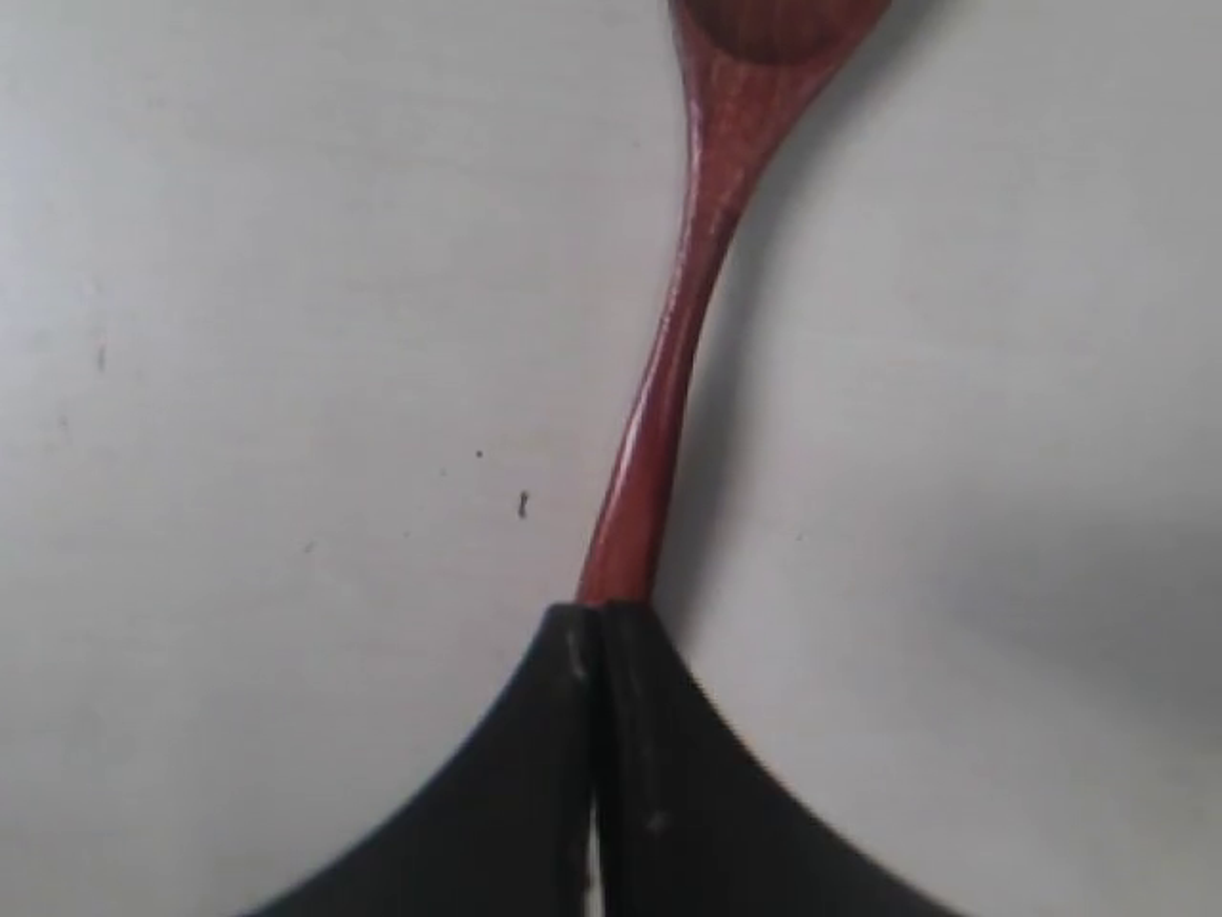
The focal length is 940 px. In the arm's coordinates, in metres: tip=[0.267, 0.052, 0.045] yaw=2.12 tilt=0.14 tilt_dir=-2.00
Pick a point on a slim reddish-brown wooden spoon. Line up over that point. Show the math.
Slim reddish-brown wooden spoon: pixel (757, 58)
Where the gripper would land: (624, 526)
Gap right in the picture ≈ 0.019 m
Gap up in the picture ≈ 0.080 m
Picture right, in the arm's axes = (cos(yaw), sin(yaw)) = (cos(2.12), sin(2.12)) = (-0.522, 0.853)
Picture up, in the arm's axes = (-sin(yaw), cos(yaw)) = (-0.853, -0.522)
Move = gap right * picture right + gap up * picture up = 0.019 * (-0.522, 0.853) + 0.080 * (-0.853, -0.522) = (-0.078, -0.026) m
New position = tip + move = (0.267, 0.052) + (-0.078, -0.026) = (0.189, 0.026) m
Length of the move = sqrt((-0.078)^2 + (-0.026)^2) = 0.082 m
Lined up before moving (within 0.02 m)? 0.082 >= 0.02, so no
